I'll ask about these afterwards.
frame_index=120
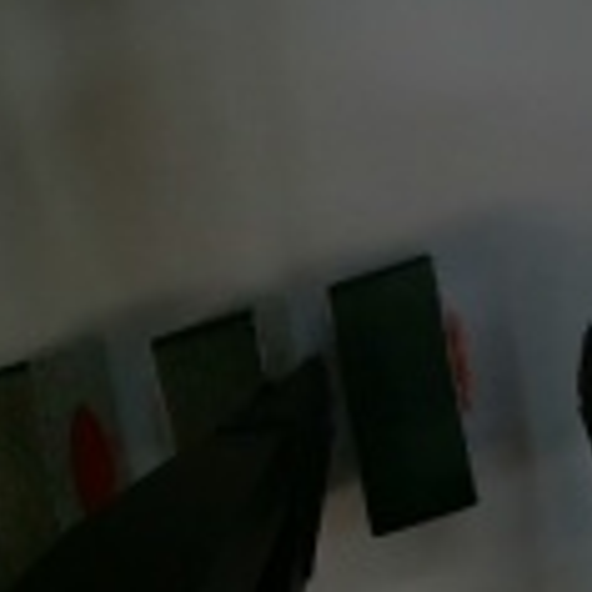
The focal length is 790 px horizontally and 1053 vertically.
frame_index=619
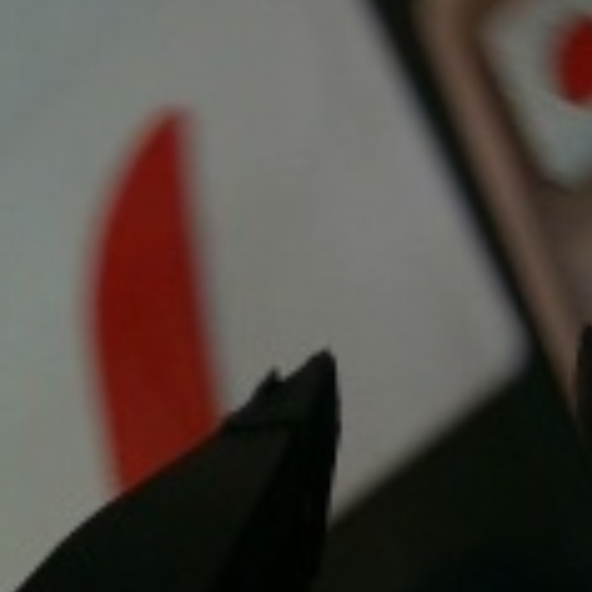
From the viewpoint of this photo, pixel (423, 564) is 0.22 m away.
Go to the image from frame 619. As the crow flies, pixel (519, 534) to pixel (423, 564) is 0.03 m.
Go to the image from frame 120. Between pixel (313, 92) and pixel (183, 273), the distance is 0.04 m.
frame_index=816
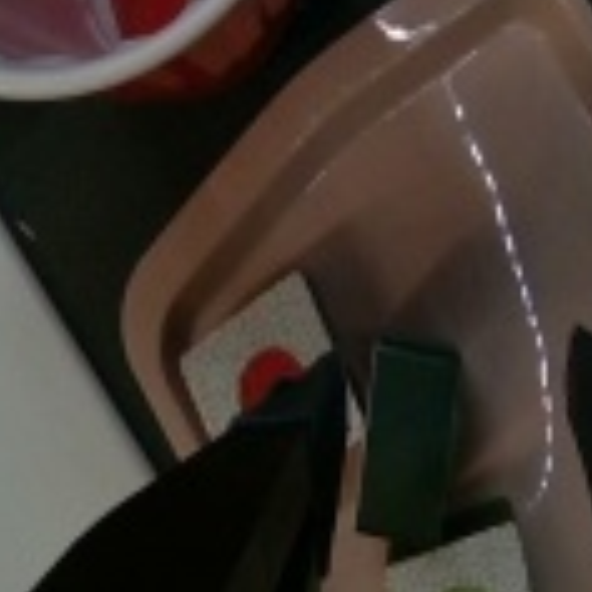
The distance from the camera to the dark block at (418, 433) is 0.19 m.
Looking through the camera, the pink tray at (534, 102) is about 0.21 m away.
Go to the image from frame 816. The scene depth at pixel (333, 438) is 0.14 m.
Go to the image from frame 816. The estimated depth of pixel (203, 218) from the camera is 0.22 m.
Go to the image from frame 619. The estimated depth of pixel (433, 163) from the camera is 0.22 m.
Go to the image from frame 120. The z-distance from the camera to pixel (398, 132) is 0.18 m.
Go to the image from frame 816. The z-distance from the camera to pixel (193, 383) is 0.21 m.
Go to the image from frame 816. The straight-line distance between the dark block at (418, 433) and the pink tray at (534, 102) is 0.08 m.
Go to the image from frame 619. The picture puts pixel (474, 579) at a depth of 0.22 m.
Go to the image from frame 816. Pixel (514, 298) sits 0.21 m from the camera.
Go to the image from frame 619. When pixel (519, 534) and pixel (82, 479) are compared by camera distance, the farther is pixel (82, 479).
